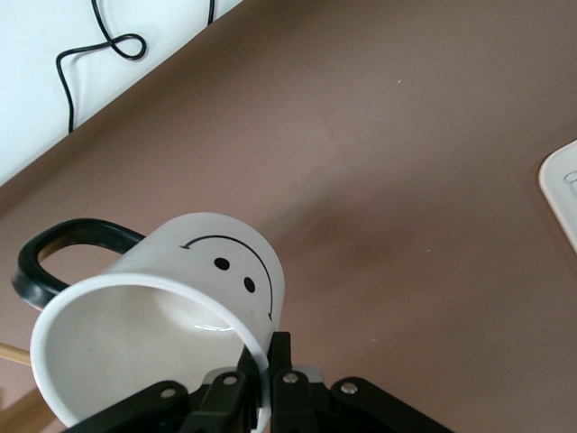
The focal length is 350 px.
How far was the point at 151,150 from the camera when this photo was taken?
498 millimetres

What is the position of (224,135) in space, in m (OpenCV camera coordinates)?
(-0.091, -0.116, 0.480)

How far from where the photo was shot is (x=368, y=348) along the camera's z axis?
1.623ft

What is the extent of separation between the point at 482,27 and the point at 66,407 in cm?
52.4

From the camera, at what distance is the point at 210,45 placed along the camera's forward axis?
465mm

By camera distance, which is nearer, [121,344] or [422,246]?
[121,344]

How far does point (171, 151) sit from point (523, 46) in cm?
46.6

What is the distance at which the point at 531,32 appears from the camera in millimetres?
409

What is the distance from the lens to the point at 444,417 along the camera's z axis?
49.3cm

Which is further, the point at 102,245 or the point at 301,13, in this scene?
the point at 301,13

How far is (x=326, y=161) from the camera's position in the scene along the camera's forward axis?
0.465m

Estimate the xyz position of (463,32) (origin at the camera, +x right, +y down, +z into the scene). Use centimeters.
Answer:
(20.9, -22.8, 41.9)

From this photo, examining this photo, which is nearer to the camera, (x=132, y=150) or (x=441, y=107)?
(x=441, y=107)

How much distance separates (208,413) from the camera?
0.093 m

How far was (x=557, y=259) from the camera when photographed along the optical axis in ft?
1.445

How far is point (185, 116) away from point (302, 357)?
38.3 cm

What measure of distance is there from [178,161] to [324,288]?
0.894 feet
